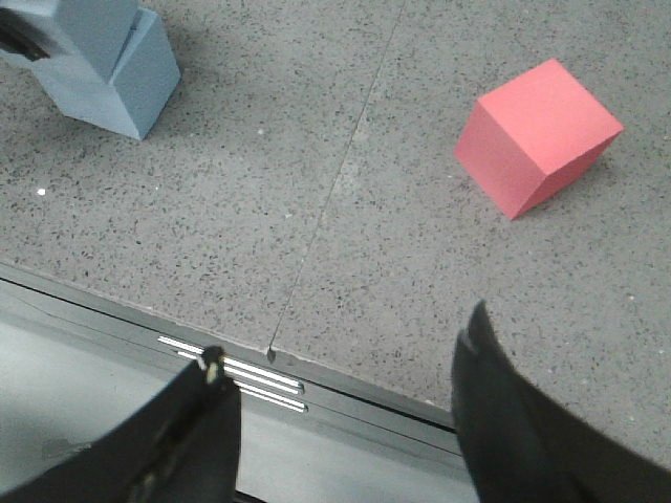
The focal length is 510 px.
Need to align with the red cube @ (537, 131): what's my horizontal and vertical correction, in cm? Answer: 11.2 cm to the right, 2.5 cm up
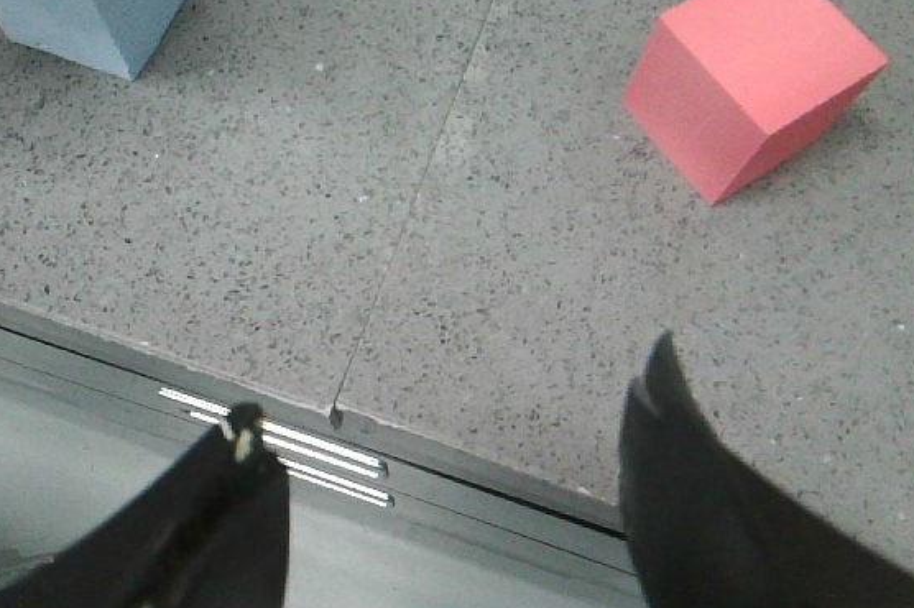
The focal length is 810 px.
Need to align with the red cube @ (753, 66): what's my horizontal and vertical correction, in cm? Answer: 11.2 cm to the right, 2.5 cm up
